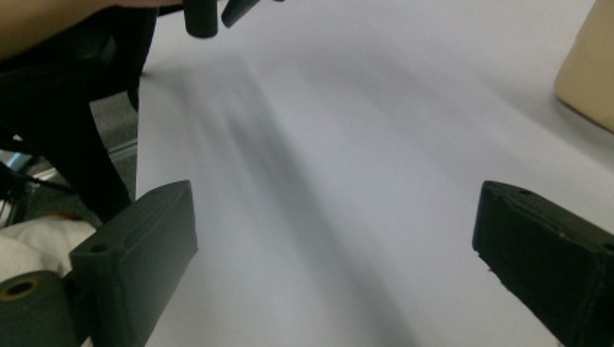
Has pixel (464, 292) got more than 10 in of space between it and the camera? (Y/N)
N
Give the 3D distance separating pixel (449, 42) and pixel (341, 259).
I get 24.7 cm.
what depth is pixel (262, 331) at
The camera is 16.1 cm from pixel (262, 331).
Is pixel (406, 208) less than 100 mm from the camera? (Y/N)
N
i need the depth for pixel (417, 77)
About 27.7 cm from the camera.
